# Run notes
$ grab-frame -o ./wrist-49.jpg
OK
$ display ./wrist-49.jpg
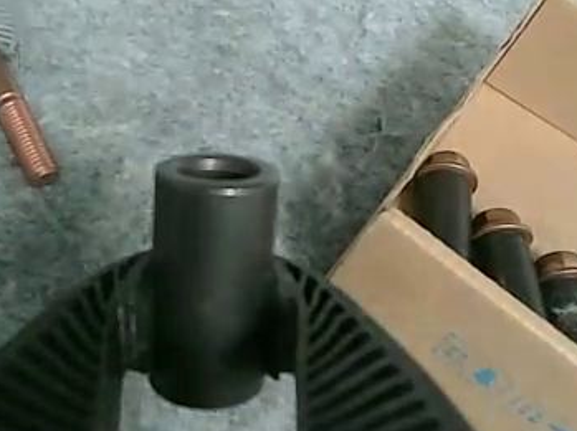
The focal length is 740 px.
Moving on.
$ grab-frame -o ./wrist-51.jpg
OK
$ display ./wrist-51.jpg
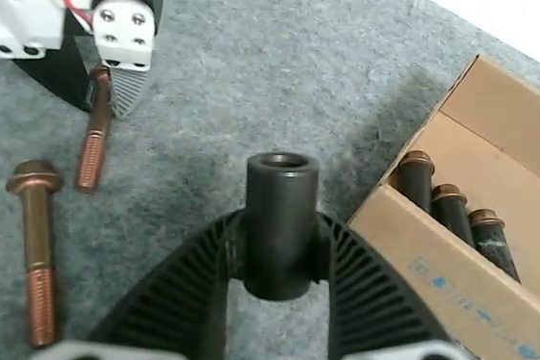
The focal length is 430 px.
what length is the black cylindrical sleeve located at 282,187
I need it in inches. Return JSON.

{"estimate_in": 1.6}

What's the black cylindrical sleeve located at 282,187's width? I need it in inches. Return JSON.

{"estimate_in": 0.8}

